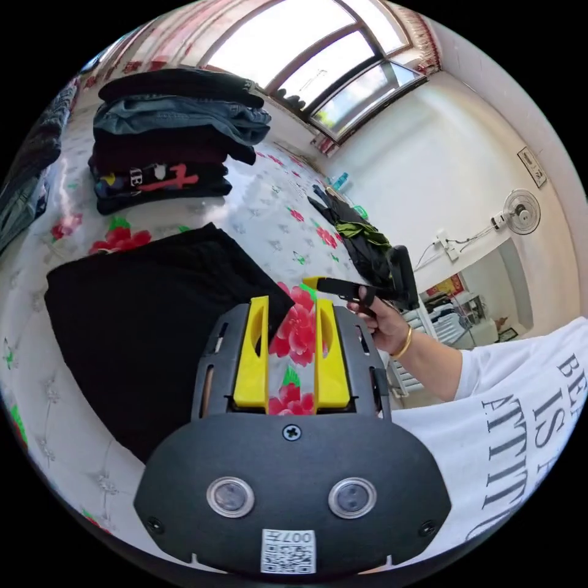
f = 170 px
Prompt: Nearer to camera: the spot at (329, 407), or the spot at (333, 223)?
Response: the spot at (329, 407)

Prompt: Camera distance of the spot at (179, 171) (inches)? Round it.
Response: ~11 inches

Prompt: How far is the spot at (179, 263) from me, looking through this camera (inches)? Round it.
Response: ~11 inches

